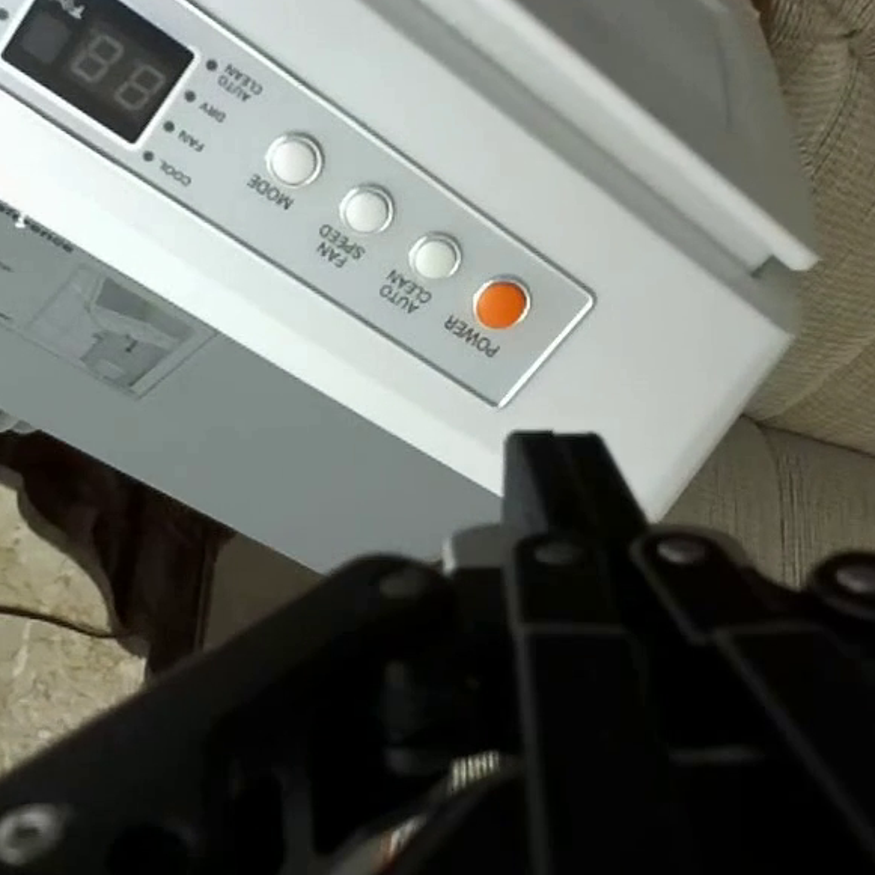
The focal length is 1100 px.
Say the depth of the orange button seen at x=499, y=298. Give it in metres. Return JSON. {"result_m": 0.338}
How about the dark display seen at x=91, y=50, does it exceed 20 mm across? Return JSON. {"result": true}
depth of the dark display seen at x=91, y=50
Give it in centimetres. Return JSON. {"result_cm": 28.9}
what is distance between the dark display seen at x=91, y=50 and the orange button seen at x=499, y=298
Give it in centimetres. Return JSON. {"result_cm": 13.8}
